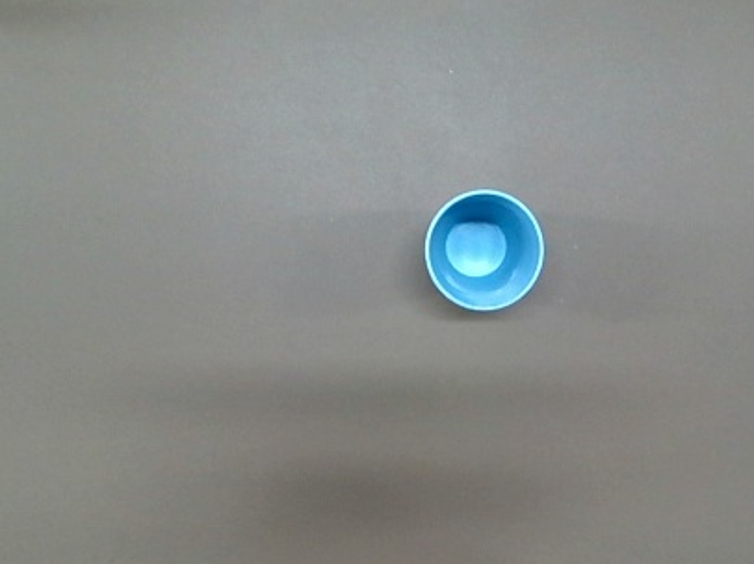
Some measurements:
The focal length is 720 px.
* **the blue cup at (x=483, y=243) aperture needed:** 90 millimeters.
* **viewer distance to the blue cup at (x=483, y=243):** 584 millimeters.
